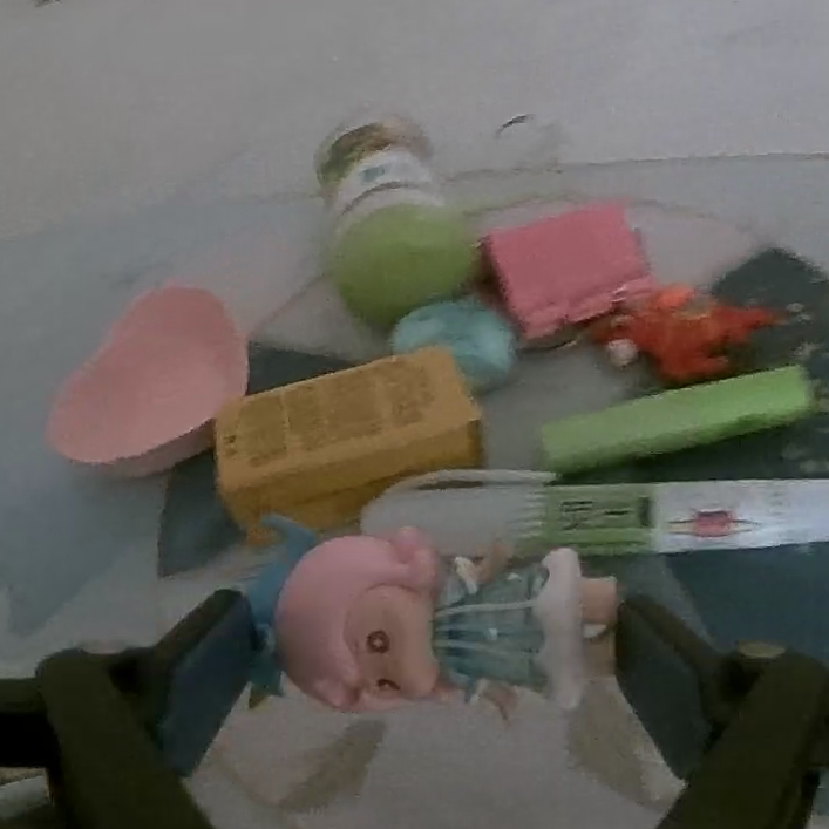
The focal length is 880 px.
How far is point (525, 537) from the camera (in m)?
0.217
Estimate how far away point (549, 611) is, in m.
0.120
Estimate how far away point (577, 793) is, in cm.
18.6
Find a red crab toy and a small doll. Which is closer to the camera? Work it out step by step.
Red crab toy: pixel (680, 328), depth ≈ 25.4 cm
Small doll: pixel (368, 624), depth ≈ 12.4 cm
Compare the depths: 12.4 < 25.4
Closer to the camera: small doll
